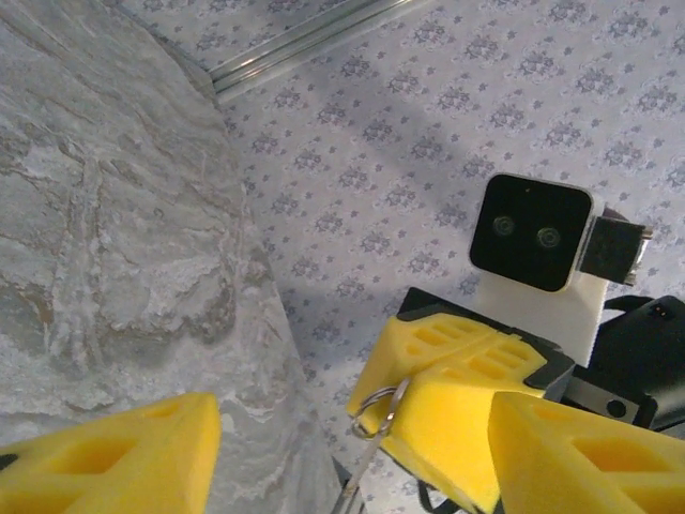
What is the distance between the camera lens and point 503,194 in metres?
0.171

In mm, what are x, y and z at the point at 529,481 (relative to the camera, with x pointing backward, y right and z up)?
(-74, 32, -40)

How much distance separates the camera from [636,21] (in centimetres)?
60.2

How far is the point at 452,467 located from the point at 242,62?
2.484 feet

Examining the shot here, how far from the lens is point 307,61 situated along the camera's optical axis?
72.3 cm

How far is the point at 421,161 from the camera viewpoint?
26.83 inches

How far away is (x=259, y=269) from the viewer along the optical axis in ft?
2.072

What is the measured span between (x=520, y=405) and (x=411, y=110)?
2.176ft

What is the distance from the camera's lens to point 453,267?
673 millimetres

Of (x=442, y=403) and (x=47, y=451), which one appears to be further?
(x=442, y=403)

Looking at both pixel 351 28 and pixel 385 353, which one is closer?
pixel 385 353

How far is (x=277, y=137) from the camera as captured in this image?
74.0cm

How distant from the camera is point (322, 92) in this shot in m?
0.719

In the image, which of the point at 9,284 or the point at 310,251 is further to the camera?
the point at 310,251

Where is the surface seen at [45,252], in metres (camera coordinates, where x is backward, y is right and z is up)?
(-0.311, -0.226, 0.004)

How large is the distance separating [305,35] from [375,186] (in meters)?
0.278

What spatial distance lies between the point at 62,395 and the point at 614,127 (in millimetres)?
733

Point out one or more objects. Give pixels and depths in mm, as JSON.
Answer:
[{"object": "key", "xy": [371, 423], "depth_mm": 106}]
